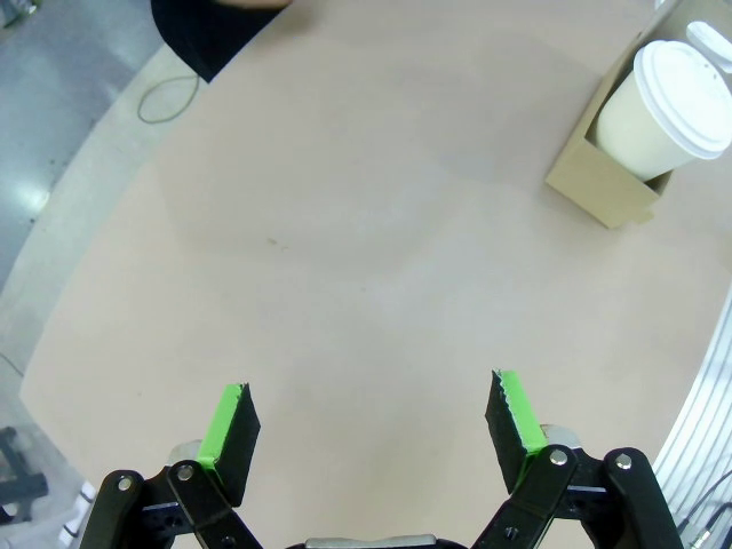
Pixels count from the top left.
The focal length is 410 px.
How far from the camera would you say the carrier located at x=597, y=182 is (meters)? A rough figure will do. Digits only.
0.30
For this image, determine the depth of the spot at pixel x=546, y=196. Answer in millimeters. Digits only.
363
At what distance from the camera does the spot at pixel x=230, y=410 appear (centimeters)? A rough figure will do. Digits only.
12
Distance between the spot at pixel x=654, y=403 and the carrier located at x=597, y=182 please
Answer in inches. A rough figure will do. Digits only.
9
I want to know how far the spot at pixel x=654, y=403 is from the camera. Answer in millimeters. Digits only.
326
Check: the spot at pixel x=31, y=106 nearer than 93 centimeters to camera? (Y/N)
N
